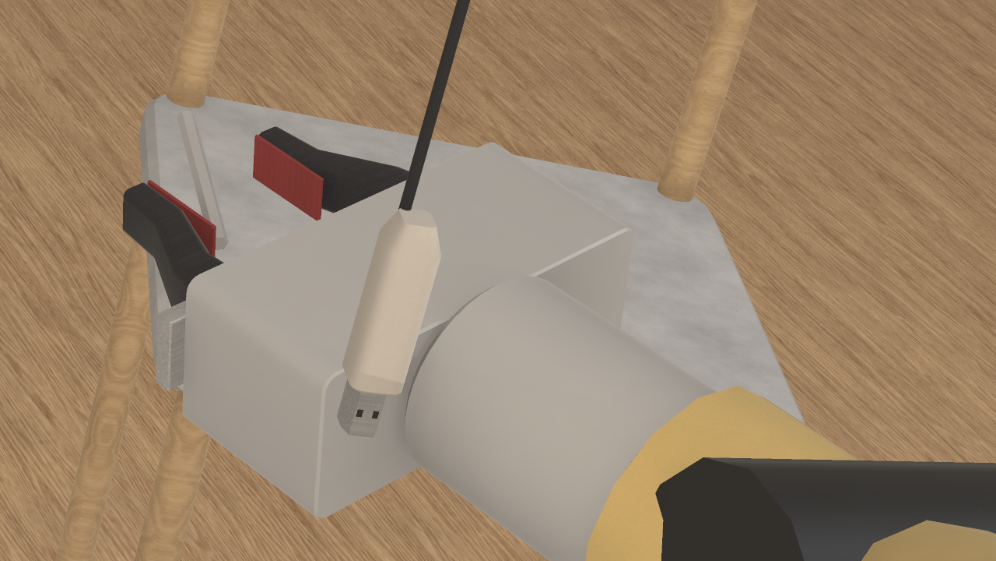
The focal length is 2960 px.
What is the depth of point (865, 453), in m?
3.001
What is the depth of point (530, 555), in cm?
264.2
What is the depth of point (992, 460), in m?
3.065
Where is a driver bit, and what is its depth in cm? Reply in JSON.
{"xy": [201, 175], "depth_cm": 86.9}
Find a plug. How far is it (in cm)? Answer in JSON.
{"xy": [388, 318], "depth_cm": 61.5}
